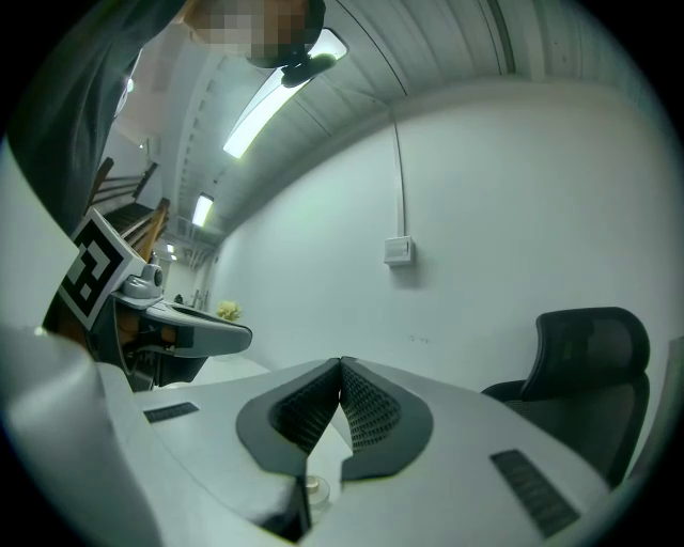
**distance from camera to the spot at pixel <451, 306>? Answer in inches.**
15.9 inches, roughly.

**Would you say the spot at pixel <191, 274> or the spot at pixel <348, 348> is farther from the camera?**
The spot at pixel <191, 274> is farther.

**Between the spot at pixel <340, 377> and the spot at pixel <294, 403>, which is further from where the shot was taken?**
The spot at pixel <340, 377> is more distant.

